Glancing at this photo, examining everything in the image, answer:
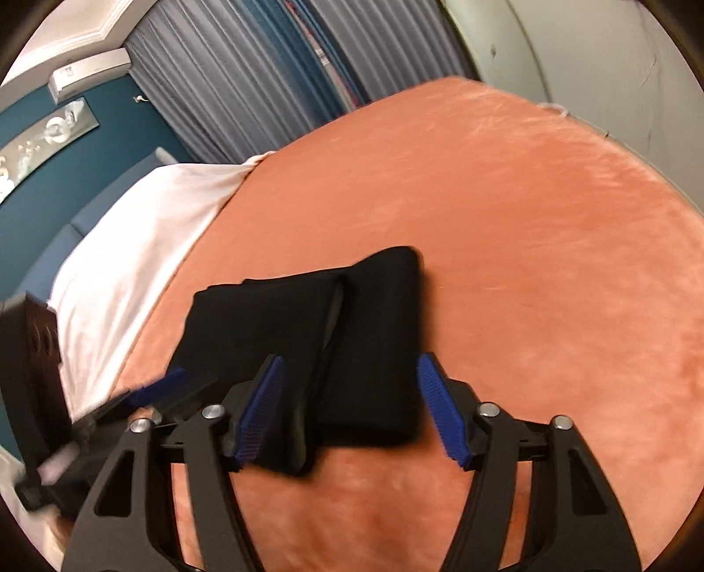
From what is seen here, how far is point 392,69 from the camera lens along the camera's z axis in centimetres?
135.5

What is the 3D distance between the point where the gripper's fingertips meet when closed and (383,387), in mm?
58

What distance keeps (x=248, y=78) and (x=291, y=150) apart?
1.032 meters

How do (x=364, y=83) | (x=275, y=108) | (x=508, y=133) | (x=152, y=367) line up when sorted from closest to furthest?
(x=508, y=133) < (x=152, y=367) < (x=364, y=83) < (x=275, y=108)

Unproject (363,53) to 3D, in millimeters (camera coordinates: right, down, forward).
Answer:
(90, -1523, 1291)

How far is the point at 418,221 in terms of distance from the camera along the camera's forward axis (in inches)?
12.62

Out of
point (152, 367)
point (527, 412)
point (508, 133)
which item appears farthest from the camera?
point (152, 367)

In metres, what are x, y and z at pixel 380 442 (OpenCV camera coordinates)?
(0.021, 0.106, 0.161)

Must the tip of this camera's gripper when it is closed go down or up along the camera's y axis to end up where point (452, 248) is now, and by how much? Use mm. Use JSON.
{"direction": "up", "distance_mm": 75}

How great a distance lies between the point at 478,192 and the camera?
0.298m

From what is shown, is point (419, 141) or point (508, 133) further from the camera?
point (419, 141)

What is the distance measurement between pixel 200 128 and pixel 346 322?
2.447 meters

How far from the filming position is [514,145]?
0.333 m

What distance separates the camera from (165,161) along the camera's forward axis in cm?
158.9

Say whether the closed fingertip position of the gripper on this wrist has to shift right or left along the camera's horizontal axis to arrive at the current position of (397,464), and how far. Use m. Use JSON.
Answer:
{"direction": "right", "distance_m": 0.030}

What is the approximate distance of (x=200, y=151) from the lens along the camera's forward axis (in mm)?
1946

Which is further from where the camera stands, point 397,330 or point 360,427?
point 397,330

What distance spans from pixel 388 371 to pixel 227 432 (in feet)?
0.426

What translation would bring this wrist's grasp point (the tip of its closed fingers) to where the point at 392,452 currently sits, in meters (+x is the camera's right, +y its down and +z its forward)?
(0.027, 0.075, 0.026)

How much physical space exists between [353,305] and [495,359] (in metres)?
0.127

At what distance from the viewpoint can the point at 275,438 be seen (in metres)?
0.183

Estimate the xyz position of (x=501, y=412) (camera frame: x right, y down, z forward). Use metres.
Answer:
(0.048, 0.040, 0.070)

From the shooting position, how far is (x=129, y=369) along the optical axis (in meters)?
0.502

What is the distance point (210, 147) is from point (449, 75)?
6.495ft

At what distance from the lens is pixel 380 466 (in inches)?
5.98

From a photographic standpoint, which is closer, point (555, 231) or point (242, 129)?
point (555, 231)

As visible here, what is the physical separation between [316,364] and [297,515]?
0.410 feet
